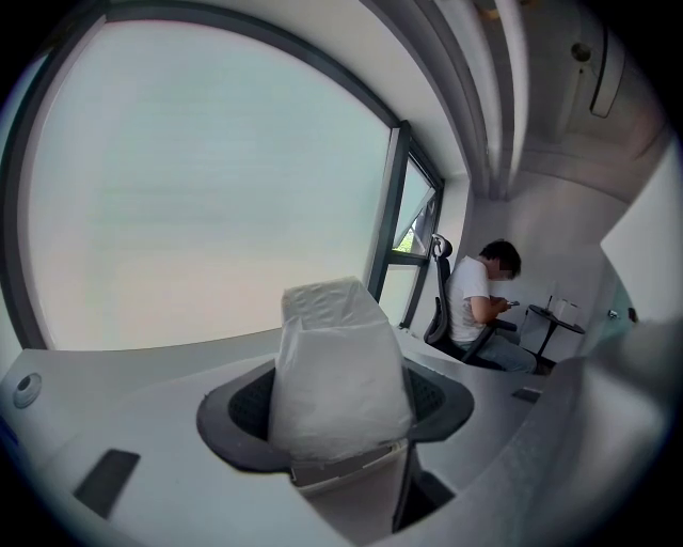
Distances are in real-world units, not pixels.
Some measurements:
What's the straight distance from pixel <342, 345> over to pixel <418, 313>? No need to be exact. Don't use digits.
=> One hundred sixty-five centimetres.
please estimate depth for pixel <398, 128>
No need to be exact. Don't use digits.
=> Seventy-five centimetres.
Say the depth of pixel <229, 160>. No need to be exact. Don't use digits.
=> Thirty-eight centimetres.
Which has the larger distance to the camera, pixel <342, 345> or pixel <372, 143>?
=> Pixel <372, 143>.
